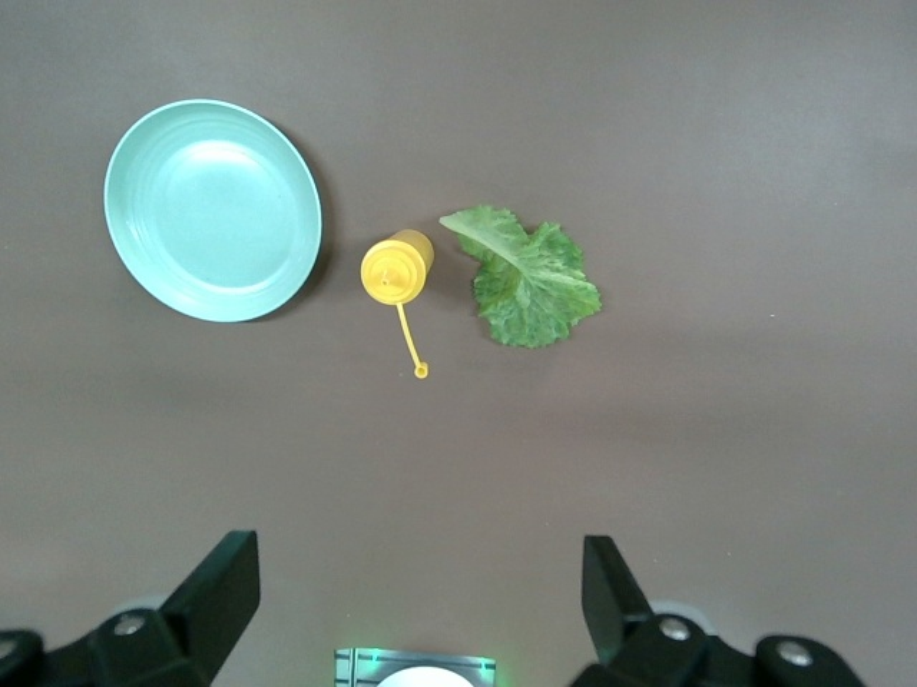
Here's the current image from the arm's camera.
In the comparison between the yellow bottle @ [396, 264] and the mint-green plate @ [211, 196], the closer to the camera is the yellow bottle.
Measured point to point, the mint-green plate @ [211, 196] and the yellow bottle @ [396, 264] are 0.24 m apart.
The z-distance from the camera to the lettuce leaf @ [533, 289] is 0.53 m.
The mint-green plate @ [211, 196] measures 0.20 m across.
